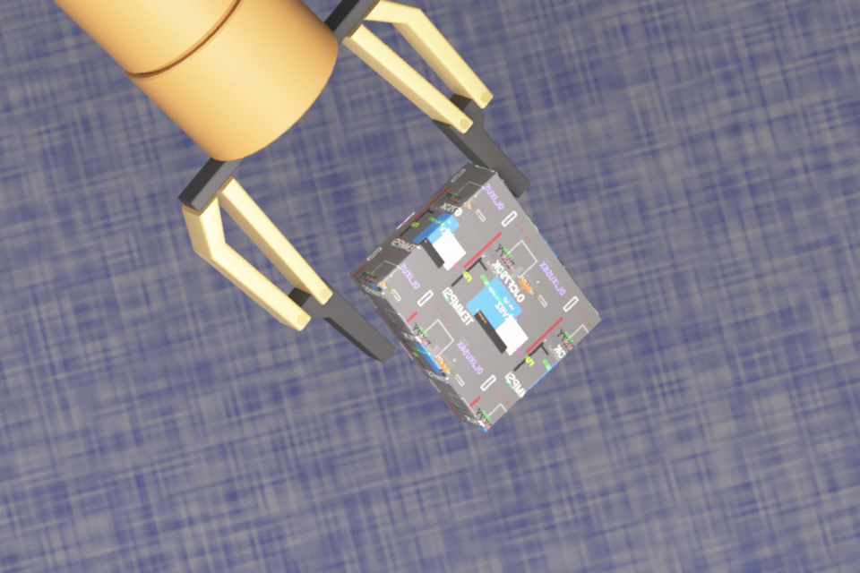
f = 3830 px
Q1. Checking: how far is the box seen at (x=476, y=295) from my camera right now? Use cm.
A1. 168

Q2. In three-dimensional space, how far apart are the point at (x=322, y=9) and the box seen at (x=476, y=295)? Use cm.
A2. 38

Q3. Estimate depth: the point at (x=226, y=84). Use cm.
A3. 158

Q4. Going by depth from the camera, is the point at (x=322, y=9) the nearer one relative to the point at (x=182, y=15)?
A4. nope

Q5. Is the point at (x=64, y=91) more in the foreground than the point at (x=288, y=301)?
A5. nope

